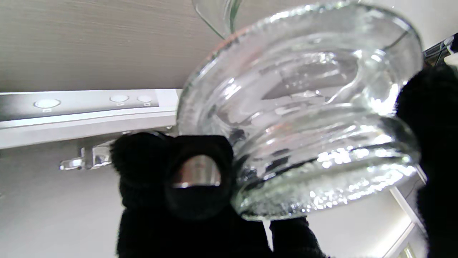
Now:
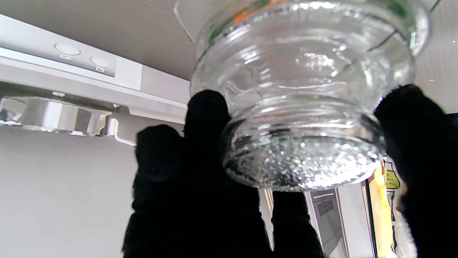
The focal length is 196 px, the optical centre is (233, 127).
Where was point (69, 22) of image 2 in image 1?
[115, 75]
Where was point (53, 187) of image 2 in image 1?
hidden
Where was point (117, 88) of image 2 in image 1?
[164, 114]
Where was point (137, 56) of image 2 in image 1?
[169, 82]
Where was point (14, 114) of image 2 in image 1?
[104, 157]
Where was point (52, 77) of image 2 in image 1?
[117, 122]
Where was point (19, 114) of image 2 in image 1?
[107, 155]
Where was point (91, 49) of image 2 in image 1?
[135, 92]
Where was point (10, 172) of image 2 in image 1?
[116, 201]
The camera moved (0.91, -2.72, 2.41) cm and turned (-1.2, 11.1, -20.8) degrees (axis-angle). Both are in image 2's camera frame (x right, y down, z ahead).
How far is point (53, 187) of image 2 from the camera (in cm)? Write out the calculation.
Same point in image 1: hidden, so can't triangulate
Estimated depth ~ 24.2 cm
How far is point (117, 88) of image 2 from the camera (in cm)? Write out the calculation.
Same point in image 1: (164, 114)
Lens distortion: small
With the camera's turn undone = (164, 114) rotated by (1.2, -11.1, 20.8) degrees = (129, 75)
Shift in y = 75 - 88 = -13 px
Pixels from centre = 75 - 127 = -52 px
Depth = (focal length * move down - pixels from centre * move ahead) / shift = (196 * (-2.72) - (-52) * 2.41) / (-13) = (-533.12 - (-125.32)) / (-13) = -407.8 / (-13) = 31.4 cm
